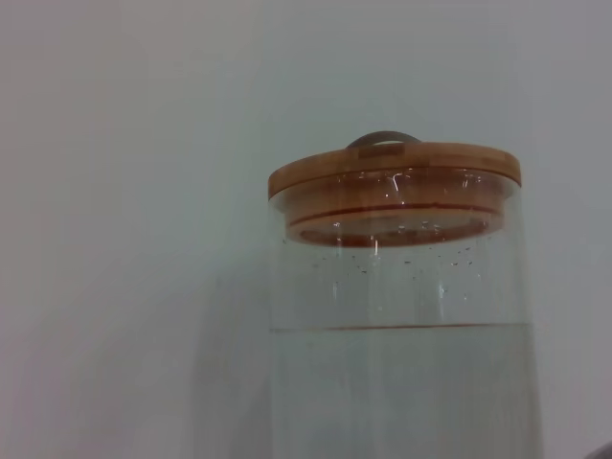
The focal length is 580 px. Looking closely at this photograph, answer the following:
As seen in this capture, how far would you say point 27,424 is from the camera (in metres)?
0.397

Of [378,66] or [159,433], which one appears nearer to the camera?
[159,433]

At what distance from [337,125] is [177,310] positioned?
0.199 m

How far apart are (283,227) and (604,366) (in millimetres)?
379

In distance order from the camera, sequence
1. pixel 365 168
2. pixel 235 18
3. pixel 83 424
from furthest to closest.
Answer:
pixel 235 18
pixel 83 424
pixel 365 168

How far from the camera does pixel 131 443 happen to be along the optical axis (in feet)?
1.343

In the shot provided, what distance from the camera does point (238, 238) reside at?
1.483 ft

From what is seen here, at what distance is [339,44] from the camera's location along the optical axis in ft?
1.629

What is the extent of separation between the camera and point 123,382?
1.363ft

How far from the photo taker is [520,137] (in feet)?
1.746

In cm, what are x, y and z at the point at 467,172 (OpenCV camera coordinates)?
(8.2, -2.9, 29.7)

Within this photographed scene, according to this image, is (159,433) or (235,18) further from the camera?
(235,18)

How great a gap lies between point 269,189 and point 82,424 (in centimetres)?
21.6

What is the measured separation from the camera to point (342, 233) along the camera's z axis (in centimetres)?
32.1

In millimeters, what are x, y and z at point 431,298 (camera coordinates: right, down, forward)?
(73, 40, 340)

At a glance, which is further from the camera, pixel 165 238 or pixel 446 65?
pixel 446 65

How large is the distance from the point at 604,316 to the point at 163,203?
1.392 feet

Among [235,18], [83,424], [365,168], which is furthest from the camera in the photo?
[235,18]

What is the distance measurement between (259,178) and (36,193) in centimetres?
16.2

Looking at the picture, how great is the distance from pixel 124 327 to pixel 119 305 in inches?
0.65

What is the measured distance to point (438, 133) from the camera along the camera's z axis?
1.674 feet

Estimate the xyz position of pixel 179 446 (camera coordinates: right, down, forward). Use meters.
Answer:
(-0.090, 0.154, 0.417)

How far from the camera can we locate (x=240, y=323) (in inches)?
17.44
